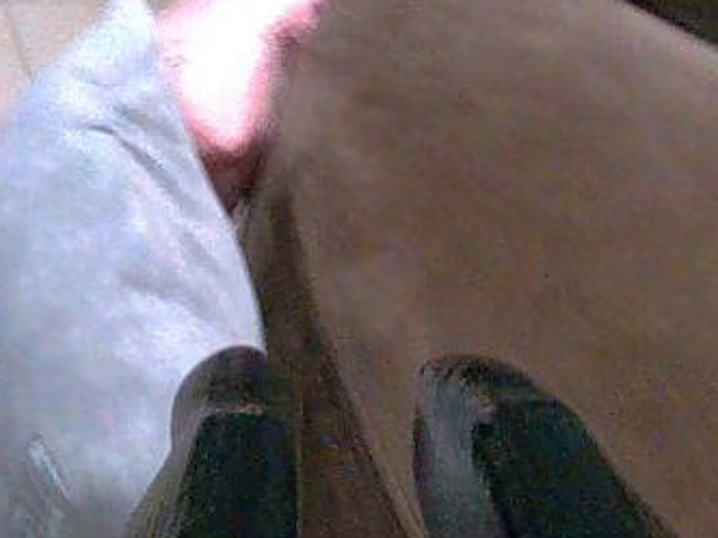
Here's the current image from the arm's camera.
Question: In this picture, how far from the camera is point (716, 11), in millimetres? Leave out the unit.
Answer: 592

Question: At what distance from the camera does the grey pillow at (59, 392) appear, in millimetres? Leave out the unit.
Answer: 257

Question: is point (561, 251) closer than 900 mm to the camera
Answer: Yes

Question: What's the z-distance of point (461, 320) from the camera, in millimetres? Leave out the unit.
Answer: 330

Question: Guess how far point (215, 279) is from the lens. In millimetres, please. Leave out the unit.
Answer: 296

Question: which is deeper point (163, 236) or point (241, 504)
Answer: point (163, 236)

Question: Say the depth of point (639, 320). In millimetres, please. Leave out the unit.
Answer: 338

